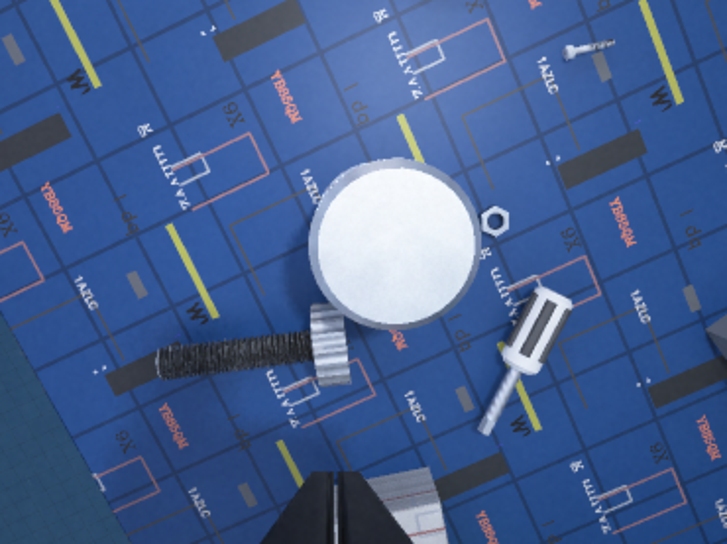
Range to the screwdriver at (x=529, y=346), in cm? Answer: About 34.9 cm.
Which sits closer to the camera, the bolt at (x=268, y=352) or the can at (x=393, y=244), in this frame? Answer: The can, by the look of it.
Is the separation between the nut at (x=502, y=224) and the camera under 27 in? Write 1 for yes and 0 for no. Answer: 1
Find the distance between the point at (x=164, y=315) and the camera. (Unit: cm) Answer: About 36.0 cm from the camera.
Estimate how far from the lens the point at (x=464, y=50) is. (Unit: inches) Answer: Roughly 13.5 in.
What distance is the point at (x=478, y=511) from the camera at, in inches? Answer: Roughly 15.5 in from the viewpoint.
